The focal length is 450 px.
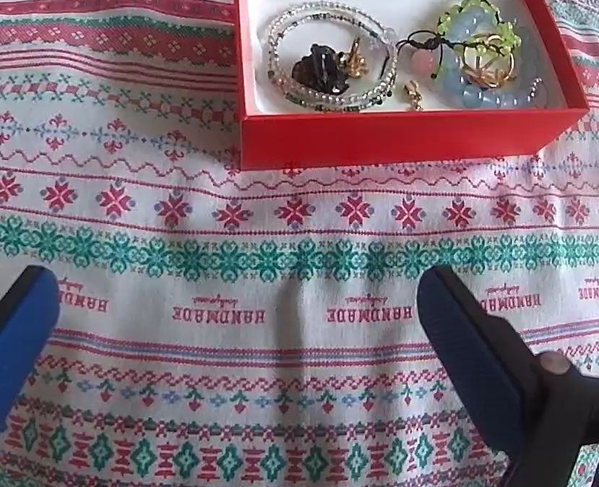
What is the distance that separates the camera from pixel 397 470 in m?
0.178

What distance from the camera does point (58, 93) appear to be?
0.193 m

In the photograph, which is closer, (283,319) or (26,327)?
(26,327)

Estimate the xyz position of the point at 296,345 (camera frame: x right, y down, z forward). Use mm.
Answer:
(0, 46, 197)

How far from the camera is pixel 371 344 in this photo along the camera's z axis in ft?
0.672

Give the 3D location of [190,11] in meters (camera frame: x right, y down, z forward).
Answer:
(-0.062, -0.135, 0.230)

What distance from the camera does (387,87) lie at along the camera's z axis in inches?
7.59

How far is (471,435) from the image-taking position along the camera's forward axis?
7.49 inches

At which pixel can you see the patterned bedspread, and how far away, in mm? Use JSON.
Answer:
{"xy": [38, 98], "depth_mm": 191}

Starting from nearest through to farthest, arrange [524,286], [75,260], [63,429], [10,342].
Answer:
[10,342]
[63,429]
[75,260]
[524,286]

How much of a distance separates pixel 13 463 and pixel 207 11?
0.866 feet

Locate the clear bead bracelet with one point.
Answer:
[331,55]

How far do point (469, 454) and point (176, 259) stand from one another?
170mm

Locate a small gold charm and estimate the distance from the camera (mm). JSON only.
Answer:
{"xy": [414, 91], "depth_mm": 200}

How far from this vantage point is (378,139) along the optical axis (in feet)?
0.644

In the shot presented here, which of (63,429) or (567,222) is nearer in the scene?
(63,429)

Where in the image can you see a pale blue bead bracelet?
(486, 95)

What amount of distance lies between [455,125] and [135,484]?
8.22 inches

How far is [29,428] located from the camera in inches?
6.32

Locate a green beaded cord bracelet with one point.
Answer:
[475, 15]

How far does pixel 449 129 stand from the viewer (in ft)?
0.633

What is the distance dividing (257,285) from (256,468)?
0.084m
